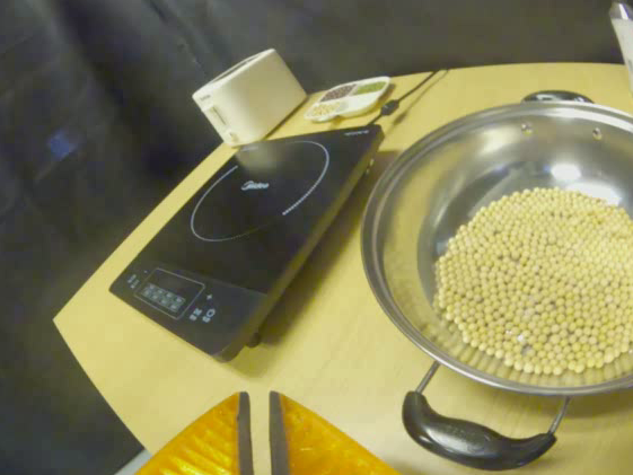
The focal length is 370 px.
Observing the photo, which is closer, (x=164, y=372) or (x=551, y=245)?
(x=551, y=245)

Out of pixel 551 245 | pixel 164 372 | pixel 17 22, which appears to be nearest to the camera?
pixel 551 245

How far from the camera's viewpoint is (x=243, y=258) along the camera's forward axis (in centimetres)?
34.5

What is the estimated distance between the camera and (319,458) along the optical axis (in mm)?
90

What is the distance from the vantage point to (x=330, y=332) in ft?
0.960

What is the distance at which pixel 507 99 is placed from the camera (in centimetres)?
45.2

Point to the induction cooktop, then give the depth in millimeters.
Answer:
(249, 231), 378 millimeters

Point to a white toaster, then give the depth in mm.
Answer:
(248, 96), 664 mm

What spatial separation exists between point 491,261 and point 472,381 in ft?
0.340

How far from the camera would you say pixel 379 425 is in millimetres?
213

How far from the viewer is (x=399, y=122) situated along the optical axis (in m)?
0.538

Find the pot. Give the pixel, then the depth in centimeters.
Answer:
(548, 245), 24.1 centimeters

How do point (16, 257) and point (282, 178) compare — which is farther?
point (16, 257)

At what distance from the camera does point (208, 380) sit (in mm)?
299

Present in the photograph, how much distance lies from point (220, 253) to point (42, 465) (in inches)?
39.72

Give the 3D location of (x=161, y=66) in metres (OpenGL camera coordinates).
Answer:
(-0.399, 0.545, -0.829)

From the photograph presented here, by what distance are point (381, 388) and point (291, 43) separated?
2.682ft

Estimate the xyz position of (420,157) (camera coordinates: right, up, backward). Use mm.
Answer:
(92, 78, -301)

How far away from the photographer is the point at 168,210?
69.3 cm

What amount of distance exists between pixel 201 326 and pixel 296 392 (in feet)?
0.340
